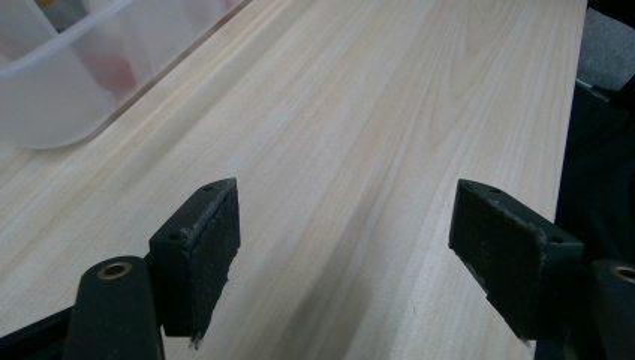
I want to know how far the surface at (456, 53) is from the surface at (545, 284).
approximately 17.2 centimetres
how far apart the surface at (101, 335) and the surface at (66, 201)
approximately 10.9 centimetres
Depth-wise, how much farther is the surface at (402, 336) than the surface at (545, 284)?
approximately 5.8 centimetres
Along the viewing direction, how far away is the surface at (208, 120)?
approximately 15.4 centimetres
